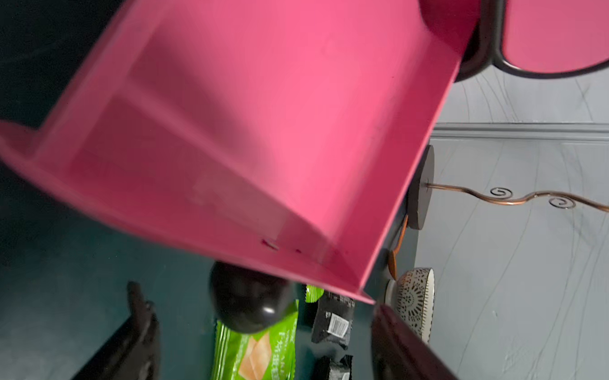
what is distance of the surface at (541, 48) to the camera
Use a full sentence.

The range from the camera to the surface at (541, 48) is 16.2 cm.

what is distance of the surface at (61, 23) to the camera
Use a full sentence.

The range from the camera to the surface at (61, 23) is 8.7 cm.

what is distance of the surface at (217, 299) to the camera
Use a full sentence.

The range from the camera to the surface at (217, 299) is 11.6 cm.

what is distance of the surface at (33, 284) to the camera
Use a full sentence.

The range from the camera to the surface at (33, 284) is 9.5 cm.

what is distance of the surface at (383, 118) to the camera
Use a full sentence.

The range from the camera to the surface at (383, 118) is 17.5 cm.

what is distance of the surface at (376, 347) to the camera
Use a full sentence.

The range from the camera to the surface at (376, 347) is 10.4 cm.

